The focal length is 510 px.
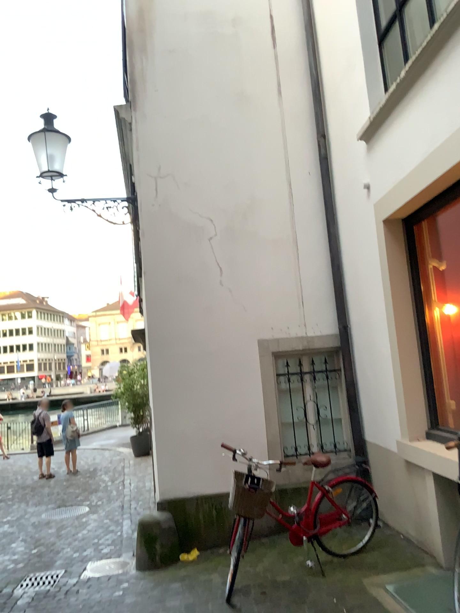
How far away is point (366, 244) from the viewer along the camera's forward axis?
4.84 m

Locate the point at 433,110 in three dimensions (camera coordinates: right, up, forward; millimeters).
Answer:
(1372, 1272, 3438)

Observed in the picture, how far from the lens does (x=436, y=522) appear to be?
3873mm

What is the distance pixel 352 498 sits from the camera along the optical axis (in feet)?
14.6

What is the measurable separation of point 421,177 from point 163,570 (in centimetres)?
388

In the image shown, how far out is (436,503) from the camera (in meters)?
3.88

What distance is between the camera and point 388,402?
15.3ft

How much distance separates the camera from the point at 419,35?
13.6 ft

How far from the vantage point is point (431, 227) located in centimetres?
448

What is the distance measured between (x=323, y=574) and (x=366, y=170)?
3.45 metres

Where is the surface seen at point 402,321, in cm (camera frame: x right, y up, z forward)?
(152, -18, 448)

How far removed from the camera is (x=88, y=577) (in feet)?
14.8

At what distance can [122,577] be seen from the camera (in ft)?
14.6

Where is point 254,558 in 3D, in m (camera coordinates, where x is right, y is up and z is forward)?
(0.22, -2.22, 4.42)
